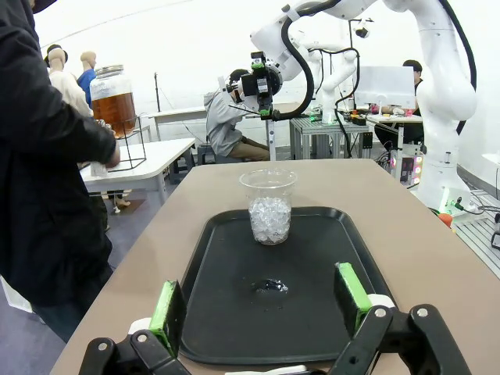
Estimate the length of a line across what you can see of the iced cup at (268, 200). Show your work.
True span ≈ 12.8 cm
Endpoints: (268, 169), (268, 244)
Apparent span = 244 - 169 = 75 px
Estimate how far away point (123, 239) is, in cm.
226.3
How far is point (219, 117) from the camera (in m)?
2.380
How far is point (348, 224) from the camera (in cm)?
47.9
